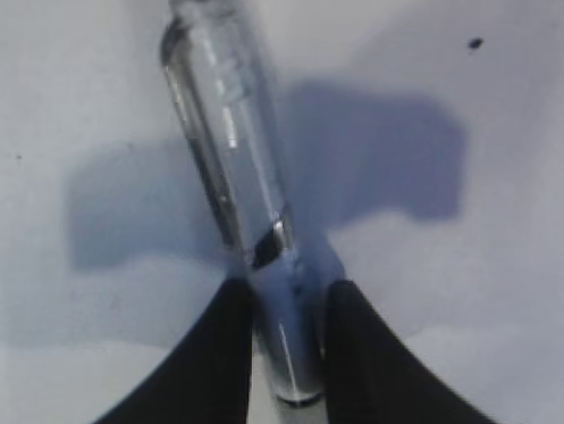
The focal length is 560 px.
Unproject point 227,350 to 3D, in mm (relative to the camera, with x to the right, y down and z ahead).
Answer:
(-9, 22, 91)

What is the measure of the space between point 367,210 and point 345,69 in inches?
1.14

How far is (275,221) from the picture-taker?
0.357 feet

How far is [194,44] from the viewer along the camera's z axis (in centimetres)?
9.5

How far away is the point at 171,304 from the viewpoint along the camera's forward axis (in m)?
0.118

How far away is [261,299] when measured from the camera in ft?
0.375

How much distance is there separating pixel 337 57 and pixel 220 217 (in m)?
0.038

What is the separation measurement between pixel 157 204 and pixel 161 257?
0.012 m

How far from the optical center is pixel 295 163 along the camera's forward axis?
4.29 inches

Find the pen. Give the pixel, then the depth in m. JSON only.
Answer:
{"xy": [230, 147], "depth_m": 0.102}

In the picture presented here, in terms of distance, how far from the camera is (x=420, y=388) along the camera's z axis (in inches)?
3.16

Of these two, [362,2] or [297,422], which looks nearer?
[362,2]

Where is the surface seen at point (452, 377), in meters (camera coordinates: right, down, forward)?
(0.039, 0.038, 0.131)

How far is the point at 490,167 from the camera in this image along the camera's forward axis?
11.4 centimetres

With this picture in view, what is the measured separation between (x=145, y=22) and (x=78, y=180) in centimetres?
3.2

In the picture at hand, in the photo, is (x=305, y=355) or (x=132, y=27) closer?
(x=132, y=27)

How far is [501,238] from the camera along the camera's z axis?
11.9cm

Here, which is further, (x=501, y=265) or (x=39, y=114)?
(x=501, y=265)
